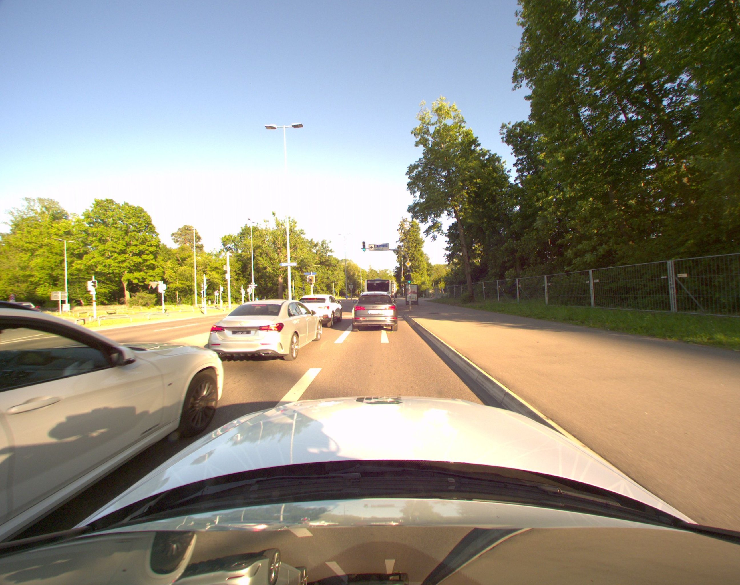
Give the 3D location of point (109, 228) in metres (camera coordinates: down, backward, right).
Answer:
(-11.47, -52.05, -49.92)

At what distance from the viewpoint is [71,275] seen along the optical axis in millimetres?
51483

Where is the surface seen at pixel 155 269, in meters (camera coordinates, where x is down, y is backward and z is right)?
(-4.50, -57.95, -46.08)

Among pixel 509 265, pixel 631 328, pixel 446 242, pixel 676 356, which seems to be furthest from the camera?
pixel 446 242

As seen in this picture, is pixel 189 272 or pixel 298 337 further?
pixel 189 272

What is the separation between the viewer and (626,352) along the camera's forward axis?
17.7ft

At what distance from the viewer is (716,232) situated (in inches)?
388

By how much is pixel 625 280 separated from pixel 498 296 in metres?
14.0

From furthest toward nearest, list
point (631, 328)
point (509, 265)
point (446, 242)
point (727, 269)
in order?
1. point (446, 242)
2. point (509, 265)
3. point (727, 269)
4. point (631, 328)

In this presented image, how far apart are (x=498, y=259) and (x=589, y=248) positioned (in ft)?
36.4

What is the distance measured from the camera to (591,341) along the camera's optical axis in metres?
6.65

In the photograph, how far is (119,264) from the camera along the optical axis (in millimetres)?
55148

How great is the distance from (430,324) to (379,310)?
8.37ft

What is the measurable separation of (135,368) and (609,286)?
16.6m

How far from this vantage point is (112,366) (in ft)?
7.00

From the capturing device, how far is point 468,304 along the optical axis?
22.4 metres

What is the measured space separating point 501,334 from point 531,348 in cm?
202

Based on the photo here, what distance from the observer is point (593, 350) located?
5.78 m

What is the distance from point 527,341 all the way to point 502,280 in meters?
21.0

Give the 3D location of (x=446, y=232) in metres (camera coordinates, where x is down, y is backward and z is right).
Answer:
(-7.43, -36.07, 9.26)

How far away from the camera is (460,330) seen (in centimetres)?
969

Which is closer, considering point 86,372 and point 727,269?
point 86,372

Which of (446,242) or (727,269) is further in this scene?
(446,242)
